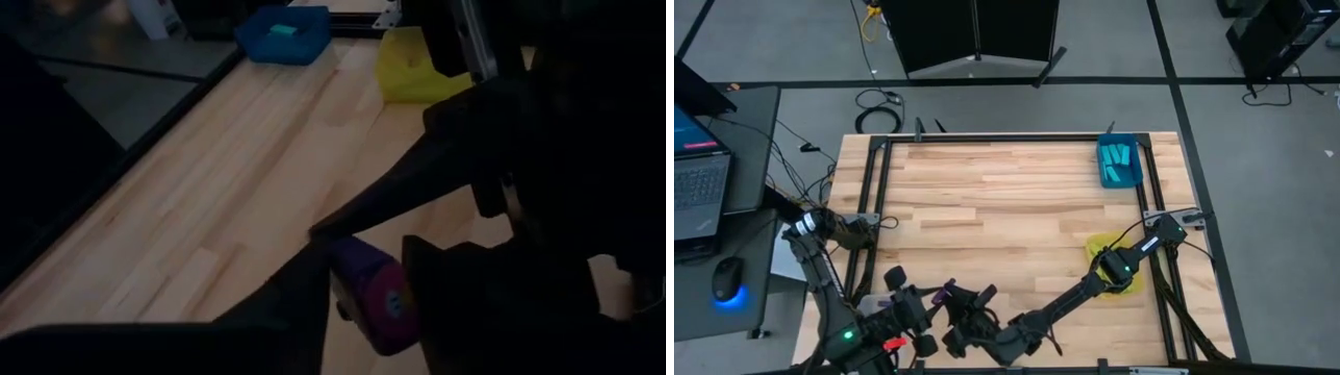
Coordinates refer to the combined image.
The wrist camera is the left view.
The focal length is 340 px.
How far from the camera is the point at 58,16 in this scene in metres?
3.99

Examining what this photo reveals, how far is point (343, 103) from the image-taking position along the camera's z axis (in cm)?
59.1

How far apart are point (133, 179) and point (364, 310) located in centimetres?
60.8

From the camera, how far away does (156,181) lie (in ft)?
1.84

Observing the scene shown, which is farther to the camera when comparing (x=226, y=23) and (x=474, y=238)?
(x=226, y=23)

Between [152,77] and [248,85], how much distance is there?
8.033 ft

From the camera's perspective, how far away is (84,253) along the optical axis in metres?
0.49

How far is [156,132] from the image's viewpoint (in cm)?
64.0

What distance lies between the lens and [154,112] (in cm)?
232.6

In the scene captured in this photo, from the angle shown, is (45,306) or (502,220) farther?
(45,306)

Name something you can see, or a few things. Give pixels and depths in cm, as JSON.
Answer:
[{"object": "purple block", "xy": [373, 297], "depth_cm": 8.7}]

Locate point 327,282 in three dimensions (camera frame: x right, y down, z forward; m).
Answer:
(-0.002, 0.027, 0.099)

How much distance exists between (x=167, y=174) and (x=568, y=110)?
1.911 ft

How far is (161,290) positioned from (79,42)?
4349mm

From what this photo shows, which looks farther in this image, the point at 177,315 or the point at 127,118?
the point at 127,118

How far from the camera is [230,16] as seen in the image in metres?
2.64

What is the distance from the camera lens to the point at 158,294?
0.42 m

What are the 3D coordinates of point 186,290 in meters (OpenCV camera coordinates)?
(-0.184, 0.123, 0.416)
